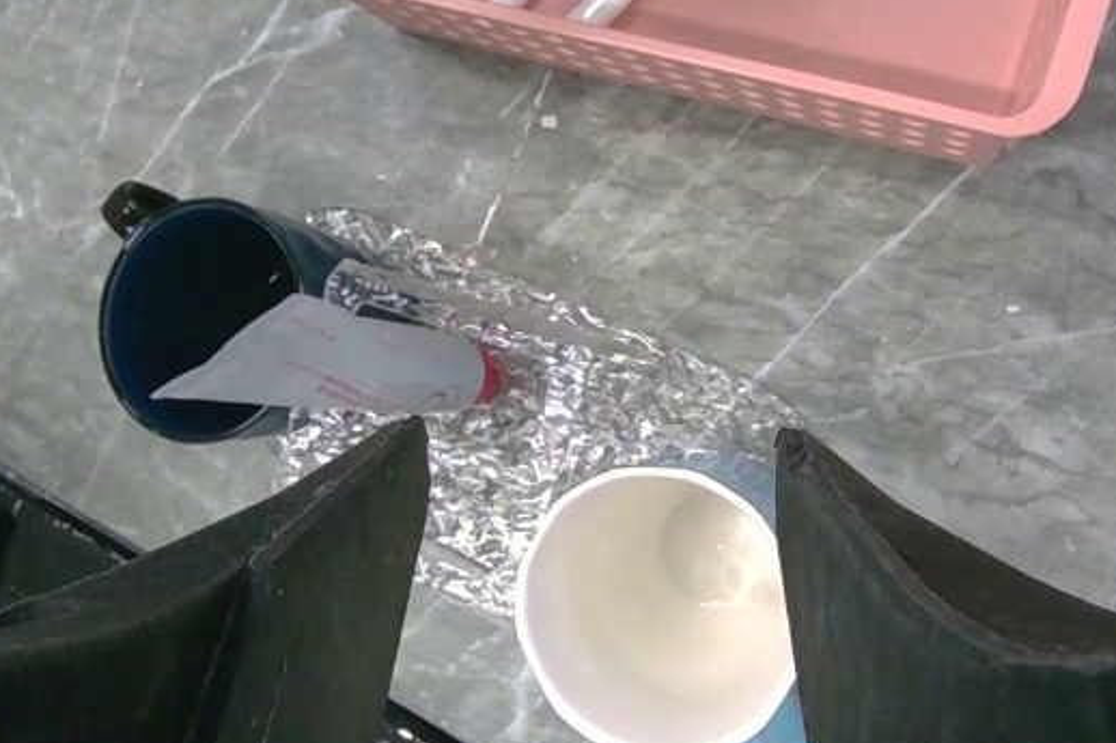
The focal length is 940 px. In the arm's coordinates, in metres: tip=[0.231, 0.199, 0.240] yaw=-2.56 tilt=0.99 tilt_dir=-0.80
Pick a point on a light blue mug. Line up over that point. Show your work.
Light blue mug: at (649, 601)
Spot straight below the gripper: (781, 422)
Error right in the picture ≈ -0.045 m
Error up in the picture ≈ -0.066 m
Picture right, in the arm's axes = (cos(yaw), sin(yaw)) = (cos(-2.56), sin(-2.56)) = (-0.836, -0.549)
Picture up, in the arm's axes = (-sin(yaw), cos(yaw)) = (0.549, -0.836)
Move = error right * picture right + error up * picture up = -0.045 * (-0.836, -0.549) + (-0.066) * (0.549, -0.836) = (0.001, 0.080) m
Target = tip + move = (0.231, 0.199) + (0.001, 0.080) = (0.232, 0.279) m
Length of the move = sqrt(0.001^2 + 0.080^2) = 0.080 m
Already lined up (within 0.02 m)? 0.080 >= 0.02, so no
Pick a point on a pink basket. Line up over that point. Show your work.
Pink basket: at (884, 5)
Spot straight below the gripper: (781, 422)
Error right in the picture ≈ 0.044 m
Error up in the picture ≈ 0.163 m
Picture right, in the arm's axes = (cos(yaw), sin(yaw)) = (cos(-2.56), sin(-2.56)) = (-0.836, -0.549)
Picture up, in the arm's axes = (-sin(yaw), cos(yaw)) = (0.549, -0.836)
Move = error right * picture right + error up * picture up = 0.044 * (-0.836, -0.549) + 0.163 * (0.549, -0.836) = (0.053, -0.160) m
Target = tip + move = (0.231, 0.199) + (0.053, -0.160) = (0.284, 0.039) m
Length of the move = sqrt(0.053^2 + (-0.160)^2) = 0.169 m
Already lined up (within 0.02 m)? 0.169 >= 0.02, so no
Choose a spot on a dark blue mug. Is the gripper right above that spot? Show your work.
Dark blue mug: at (216, 257)
Spot straight below the gripper: (781, 422)
Error right in the picture ≈ -0.219 m
Error up in the picture ≈ 0.066 m
Picture right, in the arm's axes = (cos(yaw), sin(yaw)) = (cos(-2.56), sin(-2.56)) = (-0.836, -0.549)
Picture up, in the arm's axes = (-sin(yaw), cos(yaw)) = (0.549, -0.836)
Move = error right * picture right + error up * picture up = -0.219 * (-0.836, -0.549) + 0.066 * (0.549, -0.836) = (0.219, 0.065) m
Target = tip + move = (0.231, 0.199) + (0.219, 0.065) = (0.450, 0.264) m
Length of the move = sqrt(0.219^2 + 0.065^2) = 0.228 m
Lined up (within 0.02 m)? 0.228 >= 0.02, so no
